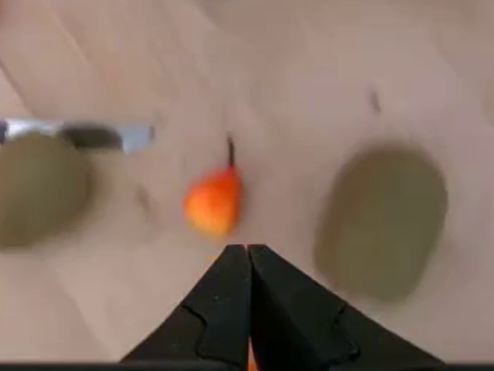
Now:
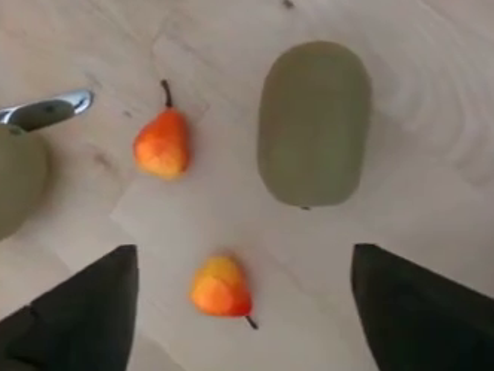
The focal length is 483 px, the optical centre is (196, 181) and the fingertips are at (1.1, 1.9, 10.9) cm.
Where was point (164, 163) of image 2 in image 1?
[214, 219]
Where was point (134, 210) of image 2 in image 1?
[163, 258]
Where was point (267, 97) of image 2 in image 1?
[340, 187]
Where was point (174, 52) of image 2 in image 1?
[249, 115]
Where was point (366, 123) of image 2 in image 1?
[438, 235]
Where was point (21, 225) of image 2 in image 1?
[38, 241]
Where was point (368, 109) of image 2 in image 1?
[441, 222]
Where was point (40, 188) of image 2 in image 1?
[72, 210]
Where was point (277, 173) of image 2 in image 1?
[339, 258]
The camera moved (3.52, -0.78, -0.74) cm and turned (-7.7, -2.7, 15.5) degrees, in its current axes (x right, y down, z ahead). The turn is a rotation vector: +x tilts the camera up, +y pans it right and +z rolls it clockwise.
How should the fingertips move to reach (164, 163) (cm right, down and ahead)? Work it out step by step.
Match in image 1: (214, 219)
Lens distortion: small
Without the rotation = (214, 219) rotated by (7.7, 2.7, -15.5) degrees = (237, 145)
Disparity in x = 237 - 164 = 73 px
Pixels from centre = 237 - 196 = 41 px
Depth = (focal length * move right - pixels from centre * move ahead) / disparity = (483 * 3.52 - 41 * (-0.74)) / 73 = (1700.16 - (-30.34)) / 73 = 1730.5 / 73 = 23.7 cm
Right of the camera = (x - centre x) * depth / focal length = (164 - 196) * 23.7 / 483 = -1.6 cm
Down from the camera = (y - centre y) * depth / focal length = (163 - 181) * 23.7 / 483 = -0.9 cm
From the fingertips = (right, down, depth) - fingertips = (-1.6, -0.9, 23.7) - (1.1, 1.9, 10.9) = (-2.7, -2.8, 12.8) cm
Would closing now pinch that exact spot? no
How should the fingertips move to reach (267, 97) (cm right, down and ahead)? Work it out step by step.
Match in image 1: (340, 187)
Lens distortion: small
Without the rotation = (340, 187) rotated by (7.7, 2.7, -15.5) degrees = (354, 79)
Disparity in x = 354 - 267 = 87 px
Pixels from centre = 354 - 196 = 158 px
Depth = (focal length * move right - pixels from centre * move ahead) / disparity = (483 * 3.52 - 158 * (-0.74)) / 87 = (1700.16 - (-116.92)) / 87 = 1817.08 / 87 = 20.9 cm
Right of the camera = (x - centre x) * depth / focal length = (267 - 196) * 20.9 / 483 = 3.1 cm
Down from the camera = (y - centre y) * depth / focal length = (97 - 181) * 20.9 / 483 = -3.6 cm
From the fingertips = (right, down, depth) - fingertips = (3.1, -3.6, 20.9) - (1.1, 1.9, 10.9) = (2.0, -5.5, 10.0) cm
Would closing now pinch that exact spot? no
